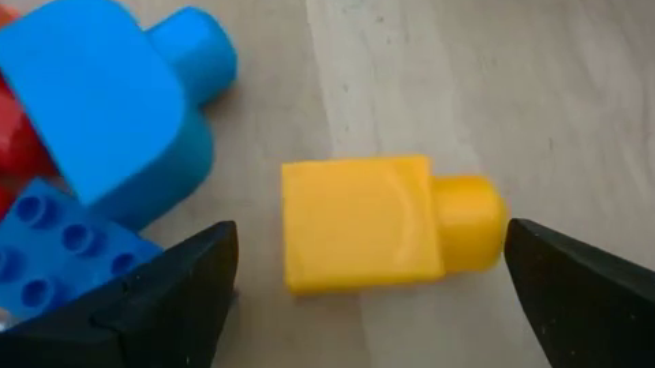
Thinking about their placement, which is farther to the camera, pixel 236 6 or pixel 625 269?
pixel 236 6

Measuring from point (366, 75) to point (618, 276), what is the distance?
0.100m

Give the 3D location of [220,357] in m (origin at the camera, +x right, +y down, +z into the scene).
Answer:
(-0.030, 0.049, 0.127)

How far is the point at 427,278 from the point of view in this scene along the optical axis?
10.4cm

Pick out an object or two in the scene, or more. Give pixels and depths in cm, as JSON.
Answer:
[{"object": "yellow brick", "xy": [384, 221], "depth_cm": 10.6}]

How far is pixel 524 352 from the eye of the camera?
126 millimetres

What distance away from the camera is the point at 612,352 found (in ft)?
0.238

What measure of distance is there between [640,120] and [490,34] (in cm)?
5.7

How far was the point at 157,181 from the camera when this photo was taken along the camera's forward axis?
0.120 m

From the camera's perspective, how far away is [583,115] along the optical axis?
146 millimetres

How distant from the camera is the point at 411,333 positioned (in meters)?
0.128

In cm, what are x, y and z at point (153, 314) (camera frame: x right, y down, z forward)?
(-2.6, 1.9, 6.7)

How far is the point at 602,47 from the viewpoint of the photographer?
153mm

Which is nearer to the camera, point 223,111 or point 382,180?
point 382,180

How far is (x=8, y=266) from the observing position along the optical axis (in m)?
0.113

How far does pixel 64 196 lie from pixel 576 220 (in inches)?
5.88

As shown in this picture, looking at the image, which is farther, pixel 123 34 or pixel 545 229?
pixel 123 34
